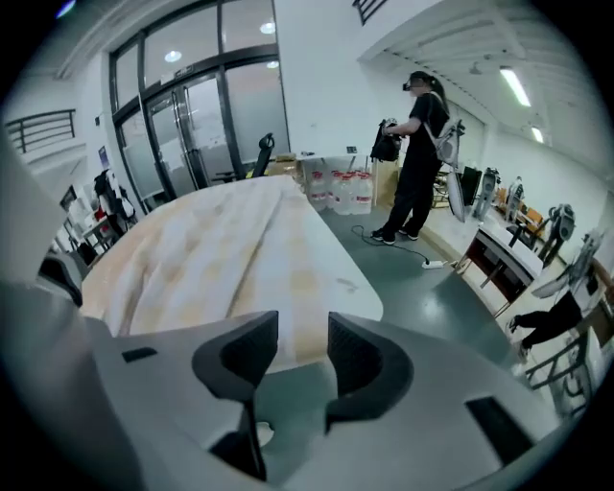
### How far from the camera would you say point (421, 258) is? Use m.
1.14 meters

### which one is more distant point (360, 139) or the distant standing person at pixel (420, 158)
point (360, 139)

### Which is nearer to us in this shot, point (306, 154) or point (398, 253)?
point (398, 253)

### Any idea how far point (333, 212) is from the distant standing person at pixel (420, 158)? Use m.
1.28 meters

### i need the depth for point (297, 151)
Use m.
2.14 meters

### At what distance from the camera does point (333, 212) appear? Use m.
2.03 meters

